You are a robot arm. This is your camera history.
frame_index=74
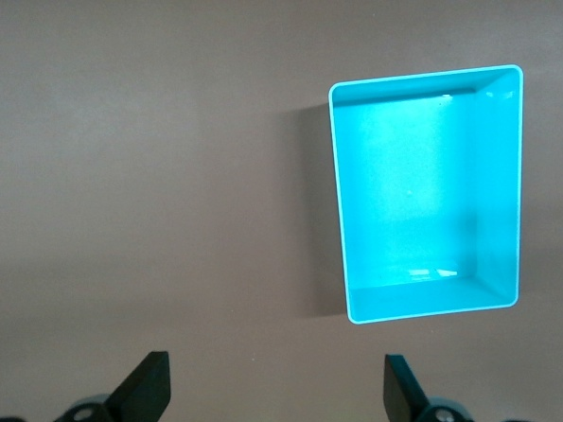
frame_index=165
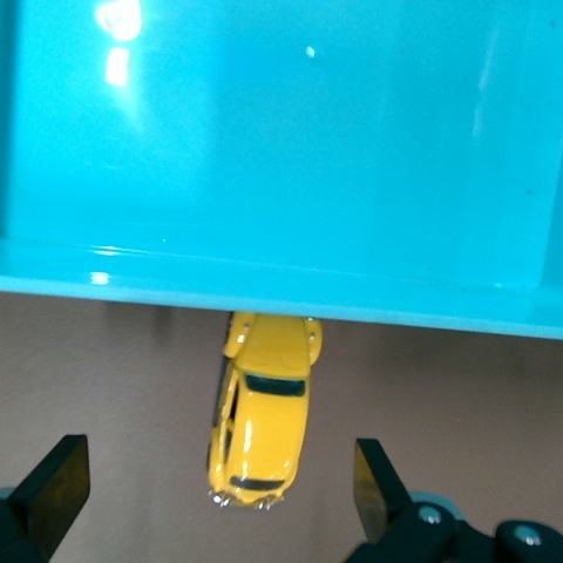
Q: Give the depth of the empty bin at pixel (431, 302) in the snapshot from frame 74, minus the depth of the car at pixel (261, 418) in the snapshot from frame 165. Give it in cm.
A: 32.0 cm
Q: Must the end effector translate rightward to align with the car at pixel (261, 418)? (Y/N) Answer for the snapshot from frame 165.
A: Y
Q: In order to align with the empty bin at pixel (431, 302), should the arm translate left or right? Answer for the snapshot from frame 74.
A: right
